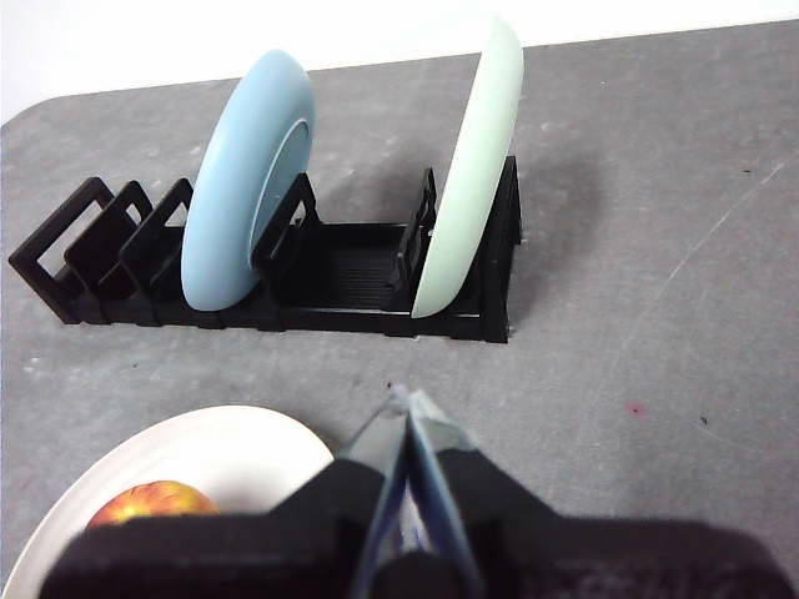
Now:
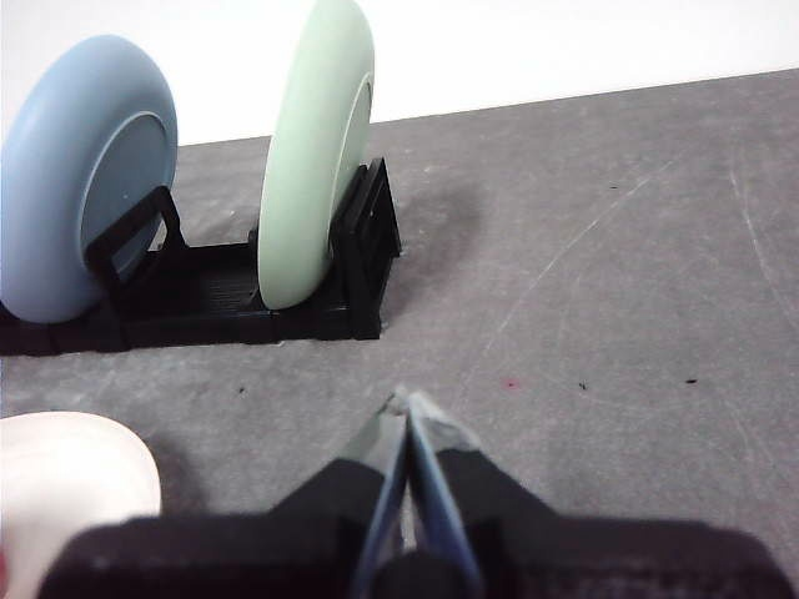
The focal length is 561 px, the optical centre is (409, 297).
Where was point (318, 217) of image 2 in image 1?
[470, 259]
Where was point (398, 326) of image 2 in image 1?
[525, 330]
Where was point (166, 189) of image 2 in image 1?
[305, 174]
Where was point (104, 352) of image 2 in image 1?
[263, 331]
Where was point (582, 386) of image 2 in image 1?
[703, 420]
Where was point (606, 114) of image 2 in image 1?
[743, 59]
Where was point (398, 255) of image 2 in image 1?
[520, 242]
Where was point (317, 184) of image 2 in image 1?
[474, 235]
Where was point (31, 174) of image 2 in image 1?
[219, 213]
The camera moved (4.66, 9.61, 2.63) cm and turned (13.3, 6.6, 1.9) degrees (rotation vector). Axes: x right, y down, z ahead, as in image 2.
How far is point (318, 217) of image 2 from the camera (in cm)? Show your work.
In image 1: (470, 259)
Lens distortion: small
With the camera's turn undone = (470, 259) rotated by (-13.3, -6.6, -1.9) degrees = (406, 389)
Parallax in y = 389 − 217 = 172 px
Pixels from centre = 389 − 297 = 92 px
Depth = (focal length × move down − pixels from centre × move ahead) ÷ parallax = (561 × 9.61 − 92 × 2.63) ÷ 172 = (5391.21 − 241.96) ÷ 172 = 5149.25 ÷ 172 = 29.9 cm
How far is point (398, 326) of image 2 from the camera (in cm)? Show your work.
In image 1: (525, 330)
Lens distortion: small
With the camera's turn undone = (525, 330) rotated by (-13.3, -6.6, -1.9) degrees = (465, 460)
Parallax in y = 460 − 326 = 134 px
Pixels from centre = 460 − 297 = 163 px
Depth = (focal length × move down − pixels from centre × move ahead) ÷ parallax = (561 × 9.61 − 163 × 2.63) ÷ 134 = (5391.21 − 428.69) ÷ 134 = 4962.52 ÷ 134 = 37.0 cm
